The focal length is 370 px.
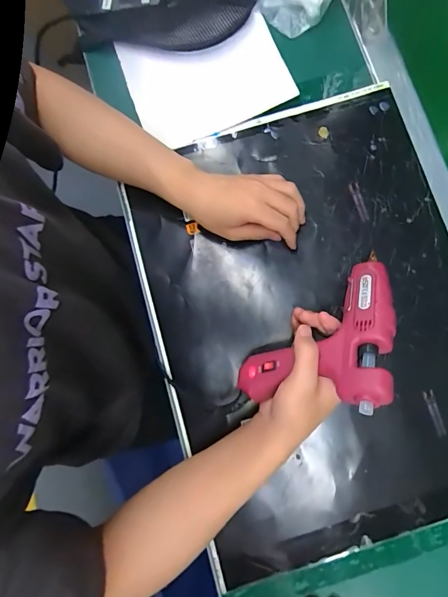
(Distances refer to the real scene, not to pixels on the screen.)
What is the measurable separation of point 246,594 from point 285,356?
25.5 cm

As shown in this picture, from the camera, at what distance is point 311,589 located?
0.40 m

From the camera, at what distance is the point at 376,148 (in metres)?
0.43

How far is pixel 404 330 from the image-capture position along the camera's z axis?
41.7cm

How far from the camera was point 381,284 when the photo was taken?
1.156 feet

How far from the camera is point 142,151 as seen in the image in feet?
1.32

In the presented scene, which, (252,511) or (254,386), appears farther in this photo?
(252,511)

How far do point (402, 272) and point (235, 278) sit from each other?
19.7 centimetres

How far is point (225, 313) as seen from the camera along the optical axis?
1.438 feet

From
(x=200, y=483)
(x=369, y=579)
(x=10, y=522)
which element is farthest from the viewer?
(x=369, y=579)

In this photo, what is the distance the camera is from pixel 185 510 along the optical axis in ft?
1.24

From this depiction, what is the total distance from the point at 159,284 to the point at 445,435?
0.36 metres

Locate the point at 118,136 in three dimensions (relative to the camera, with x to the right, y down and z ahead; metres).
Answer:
(-0.113, -0.181, 0.413)

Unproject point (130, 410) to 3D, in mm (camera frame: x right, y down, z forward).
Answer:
(-124, 150, 553)

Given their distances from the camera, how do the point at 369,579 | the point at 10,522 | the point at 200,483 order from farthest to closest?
the point at 369,579
the point at 200,483
the point at 10,522

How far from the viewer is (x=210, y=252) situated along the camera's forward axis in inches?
17.58

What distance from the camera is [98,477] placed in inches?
32.48

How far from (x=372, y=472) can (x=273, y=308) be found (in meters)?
0.21

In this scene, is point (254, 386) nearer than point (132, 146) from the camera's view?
Yes

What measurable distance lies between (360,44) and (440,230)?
0.27m

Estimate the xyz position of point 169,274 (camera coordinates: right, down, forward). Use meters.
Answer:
(-0.060, -0.031, 0.446)

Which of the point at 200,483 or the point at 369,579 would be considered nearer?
the point at 200,483

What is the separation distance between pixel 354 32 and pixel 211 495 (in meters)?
0.56
